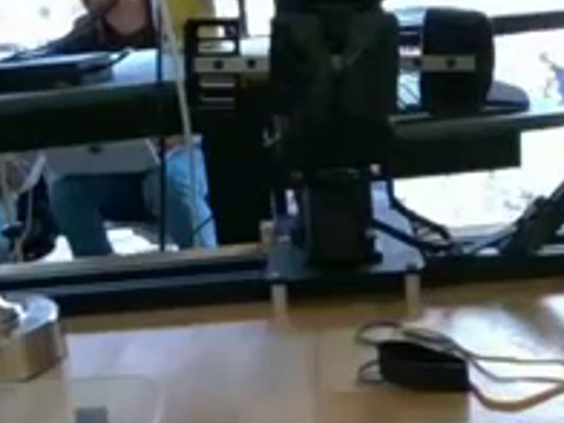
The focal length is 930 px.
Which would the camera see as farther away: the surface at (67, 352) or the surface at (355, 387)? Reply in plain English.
Checking the surface at (67, 352) against the surface at (355, 387), the farther from the camera turns out to be the surface at (67, 352).

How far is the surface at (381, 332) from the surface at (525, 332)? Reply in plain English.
The surface at (525, 332) lies at a distance from the surface at (381, 332) of about 10.1 cm.

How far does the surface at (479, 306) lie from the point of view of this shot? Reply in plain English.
The depth of the surface at (479, 306) is 70.1 cm.

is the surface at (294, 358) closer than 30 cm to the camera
no

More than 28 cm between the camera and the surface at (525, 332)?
yes

